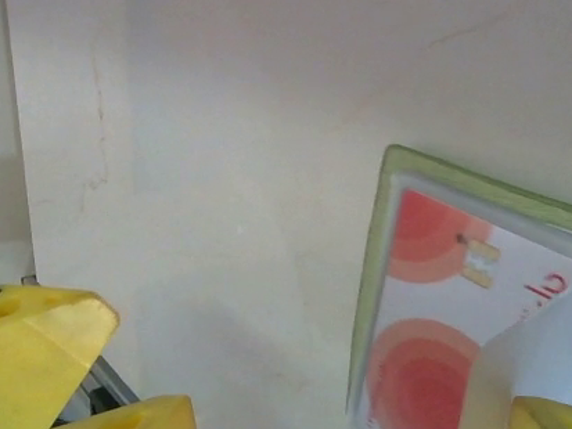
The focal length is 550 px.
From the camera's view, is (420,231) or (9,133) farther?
(9,133)

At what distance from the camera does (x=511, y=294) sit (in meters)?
0.129

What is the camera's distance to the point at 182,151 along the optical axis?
11.10 inches

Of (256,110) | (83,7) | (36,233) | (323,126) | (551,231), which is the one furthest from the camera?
(36,233)

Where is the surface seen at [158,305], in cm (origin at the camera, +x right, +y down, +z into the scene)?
(-7.6, 5.5, 33.8)

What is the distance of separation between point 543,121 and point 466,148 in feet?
0.078

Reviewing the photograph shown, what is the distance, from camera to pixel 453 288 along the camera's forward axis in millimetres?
142

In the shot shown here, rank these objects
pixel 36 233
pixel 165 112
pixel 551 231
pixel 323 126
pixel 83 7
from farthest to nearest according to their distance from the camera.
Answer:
1. pixel 36 233
2. pixel 83 7
3. pixel 165 112
4. pixel 323 126
5. pixel 551 231

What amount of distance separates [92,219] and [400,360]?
1.003ft

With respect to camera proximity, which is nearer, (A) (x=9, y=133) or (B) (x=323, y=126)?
(B) (x=323, y=126)

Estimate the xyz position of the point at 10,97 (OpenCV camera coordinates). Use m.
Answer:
(-0.268, -0.114, 0.563)

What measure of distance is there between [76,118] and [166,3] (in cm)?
16.0

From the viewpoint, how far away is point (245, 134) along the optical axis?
23.4cm

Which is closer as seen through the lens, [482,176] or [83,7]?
[482,176]

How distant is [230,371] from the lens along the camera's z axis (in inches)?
11.00

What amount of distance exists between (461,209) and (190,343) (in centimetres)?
21.4

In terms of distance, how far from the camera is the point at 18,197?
1.952ft

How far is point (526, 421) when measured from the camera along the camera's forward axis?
81 millimetres

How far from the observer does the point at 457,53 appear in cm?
14.6

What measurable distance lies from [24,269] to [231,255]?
1.450 ft

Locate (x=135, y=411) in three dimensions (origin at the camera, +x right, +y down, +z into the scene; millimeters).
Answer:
(-23, 31, 86)

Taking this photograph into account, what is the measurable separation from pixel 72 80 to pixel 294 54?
0.245 m

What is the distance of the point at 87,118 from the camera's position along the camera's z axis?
382 mm
